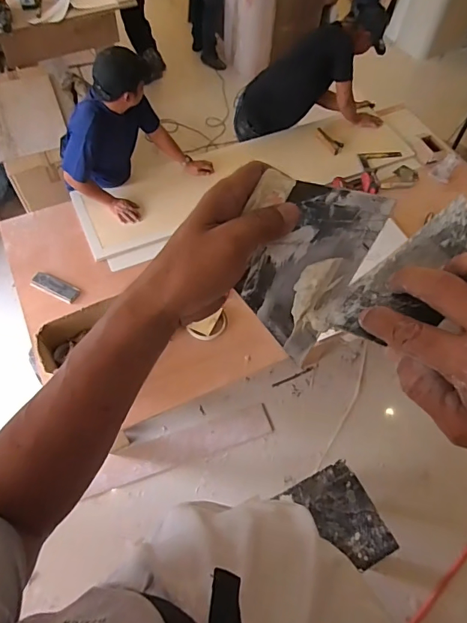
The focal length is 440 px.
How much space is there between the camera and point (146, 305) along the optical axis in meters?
0.297

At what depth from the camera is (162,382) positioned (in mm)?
1802

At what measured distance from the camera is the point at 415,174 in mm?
2388

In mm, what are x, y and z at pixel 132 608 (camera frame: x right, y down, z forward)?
(-59, 174, 258)

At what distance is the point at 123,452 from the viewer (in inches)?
89.41

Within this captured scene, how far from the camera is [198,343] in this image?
177.5cm

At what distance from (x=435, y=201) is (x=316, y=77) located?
0.902m

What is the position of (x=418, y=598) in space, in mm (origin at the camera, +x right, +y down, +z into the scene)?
(838, 1304, 2008)

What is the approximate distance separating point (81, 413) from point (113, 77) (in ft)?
5.552

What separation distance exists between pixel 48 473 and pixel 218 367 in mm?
1467

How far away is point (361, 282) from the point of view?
1.080 ft

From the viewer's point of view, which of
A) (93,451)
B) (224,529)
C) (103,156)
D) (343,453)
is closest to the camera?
(93,451)

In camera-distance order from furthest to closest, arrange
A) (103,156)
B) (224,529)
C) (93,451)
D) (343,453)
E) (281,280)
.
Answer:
1. (343,453)
2. (103,156)
3. (224,529)
4. (93,451)
5. (281,280)

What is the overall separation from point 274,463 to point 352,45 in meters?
2.143

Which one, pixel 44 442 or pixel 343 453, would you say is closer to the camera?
pixel 44 442

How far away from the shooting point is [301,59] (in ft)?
7.280

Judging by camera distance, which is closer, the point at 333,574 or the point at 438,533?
the point at 333,574

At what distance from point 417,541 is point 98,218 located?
216.2cm

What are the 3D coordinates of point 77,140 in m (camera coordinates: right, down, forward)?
(-0.635, -0.695, 1.795)

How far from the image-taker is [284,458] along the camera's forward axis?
7.736 ft

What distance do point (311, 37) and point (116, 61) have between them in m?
1.033

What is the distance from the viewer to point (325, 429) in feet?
7.851

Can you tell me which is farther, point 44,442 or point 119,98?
point 119,98
